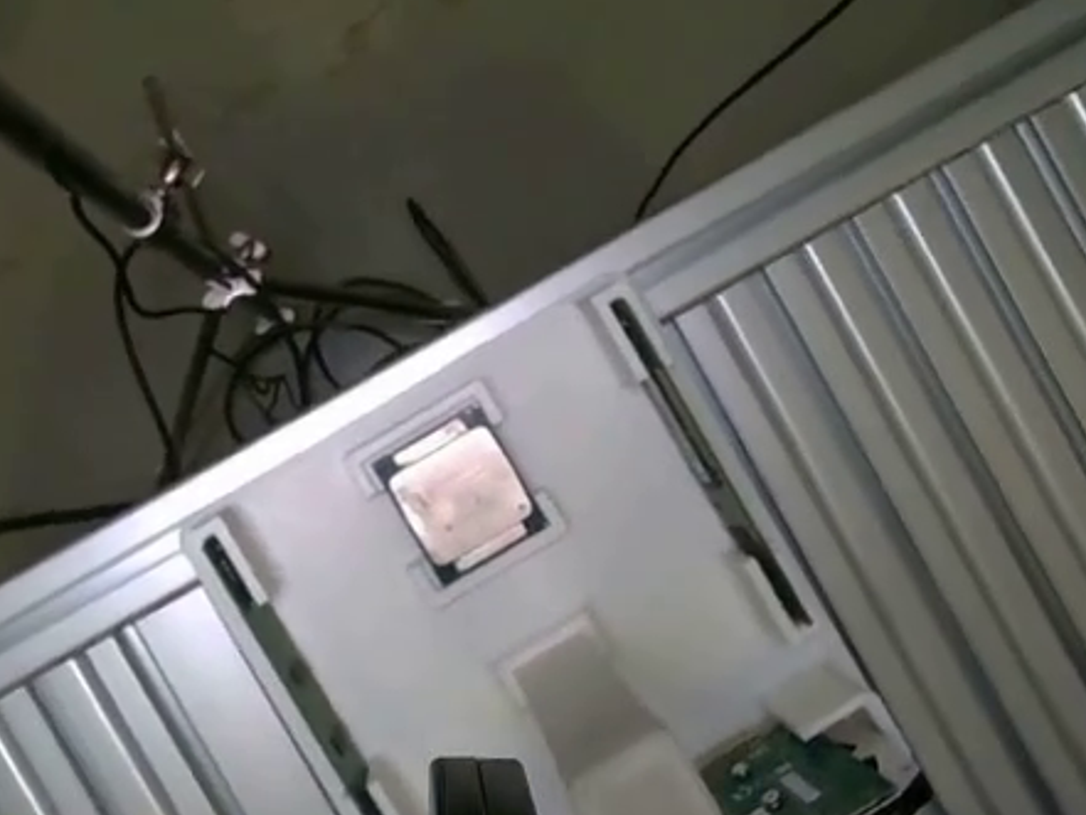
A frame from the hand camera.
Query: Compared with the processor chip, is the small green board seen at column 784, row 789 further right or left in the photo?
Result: Right
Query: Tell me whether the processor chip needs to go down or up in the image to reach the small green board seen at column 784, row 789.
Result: Down
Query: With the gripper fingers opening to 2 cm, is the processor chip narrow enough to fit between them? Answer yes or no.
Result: No
